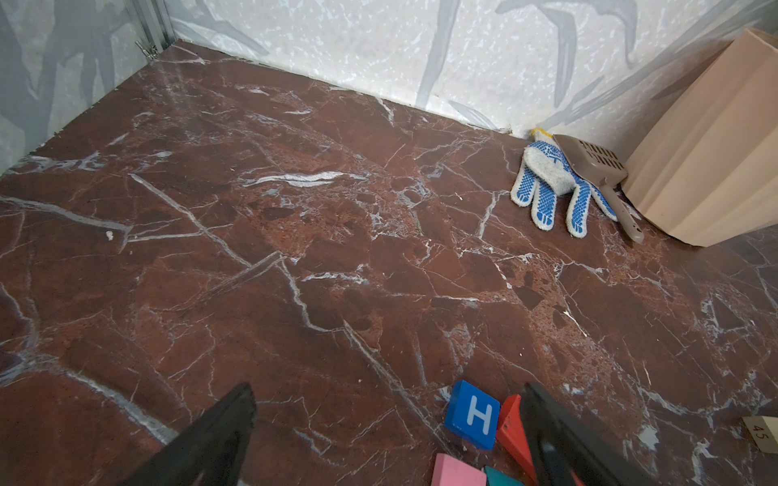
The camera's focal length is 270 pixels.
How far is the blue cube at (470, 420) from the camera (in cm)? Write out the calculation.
True span ≈ 3.2 cm
Edge pixels: (461, 436), (487, 394)
Apparent span = sqrt((487 - 461)^2 + (436 - 394)^2) = 49 px
Depth = focal length * true span / apparent span = 270 * 3.2 / 49 = 17.6 cm
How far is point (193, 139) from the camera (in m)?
0.28
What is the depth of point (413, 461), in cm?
17.8
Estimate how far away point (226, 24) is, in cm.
39.1
